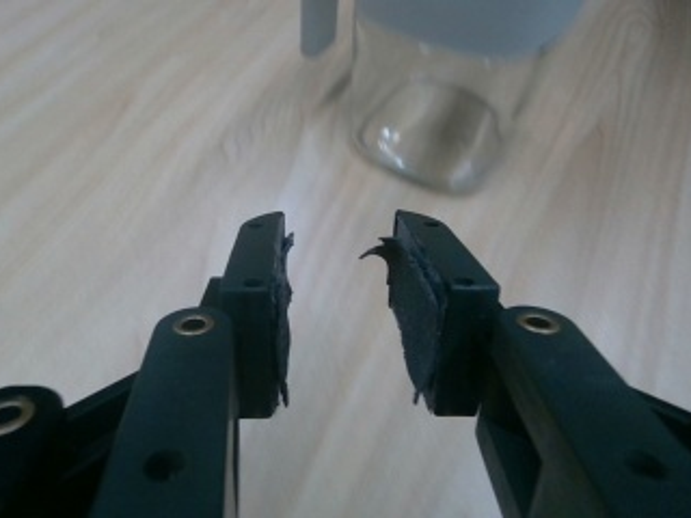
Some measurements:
Question: what is distance of the jar at (437,130) to the camera
Give it in cm.
Answer: 23.9 cm

Question: what is distance of the spot at pixel (486,426) to the camera
Give it in cm.
Answer: 8.0 cm

Question: what is distance of the spot at pixel (562,352) to the camera
Give it in cm.
Answer: 7.0 cm

Question: what is distance of the spot at pixel (337,402) to the camera
Give it in cm.
Answer: 16.0 cm

Question: what is distance of the spot at pixel (378,309) to the camera
Give it in cm.
Answer: 18.0 cm

Question: what is distance of the spot at pixel (363,240) to the camera
Give it in cm.
Answer: 19.9 cm

